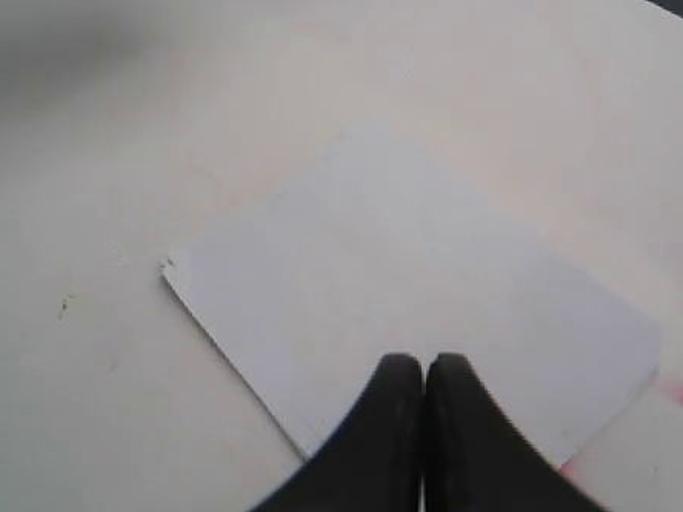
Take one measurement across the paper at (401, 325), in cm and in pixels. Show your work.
Real span ≈ 23.5 cm
Edge pixels: (304, 454), (491, 207)
Span in the image = √((491 - 304)² + (454 - 207)²) = 310 px
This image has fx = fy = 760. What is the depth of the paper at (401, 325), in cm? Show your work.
Depth = focal length · real span / span in the image = 760 · 23.5 / 310 = 57.6 cm
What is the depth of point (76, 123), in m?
0.707
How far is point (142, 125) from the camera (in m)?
0.696
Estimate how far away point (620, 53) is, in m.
0.688
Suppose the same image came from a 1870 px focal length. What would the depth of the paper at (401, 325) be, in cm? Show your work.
Depth = focal length · real span / span in the image = 1870 · 23.5 / 310 = 141.8 cm
